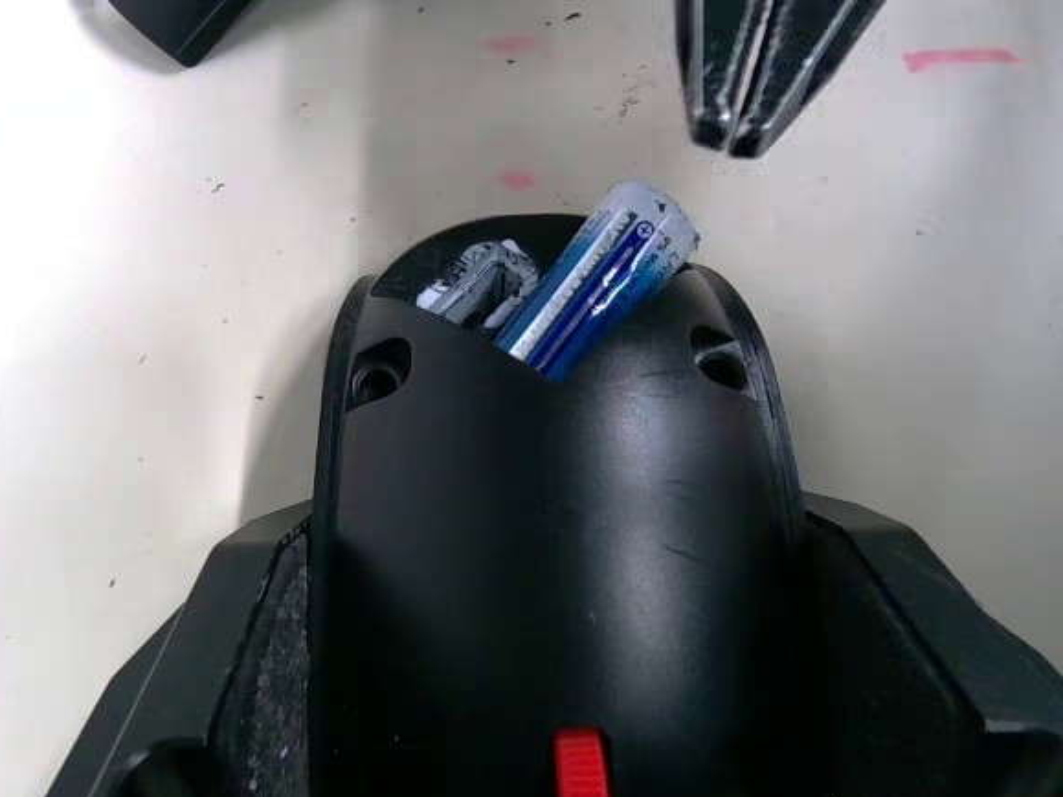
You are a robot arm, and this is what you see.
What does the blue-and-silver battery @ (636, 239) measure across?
about 0.5 inches
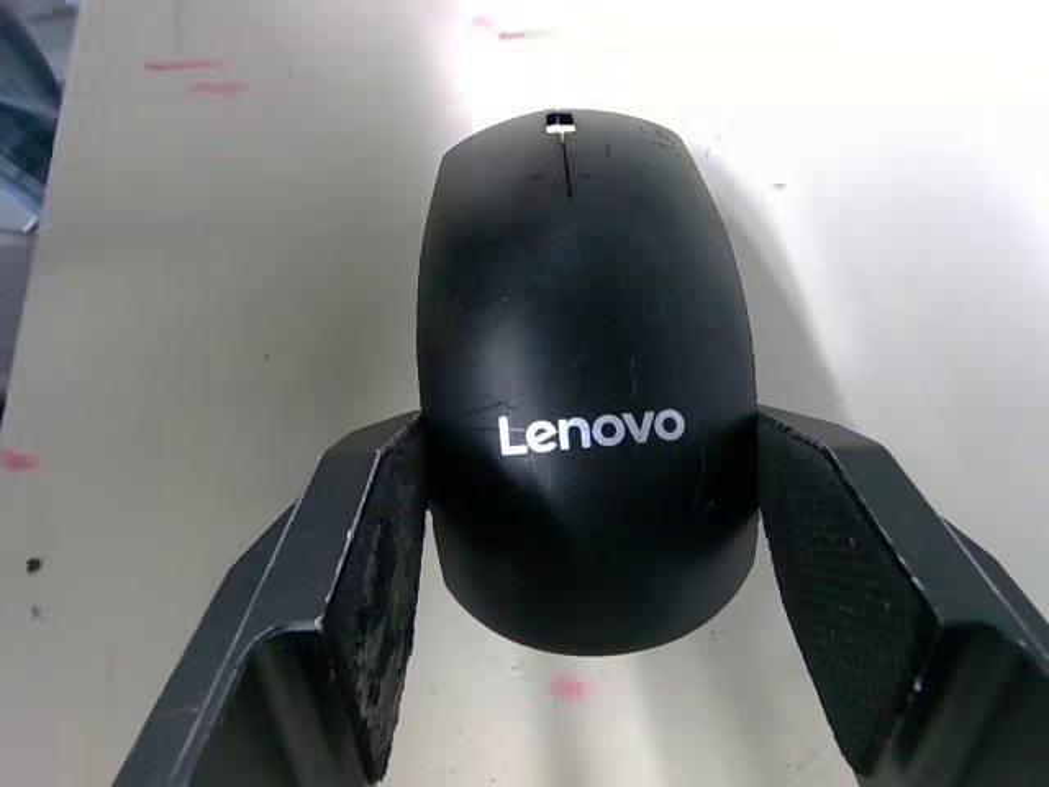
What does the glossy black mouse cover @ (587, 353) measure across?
about 2.0 inches
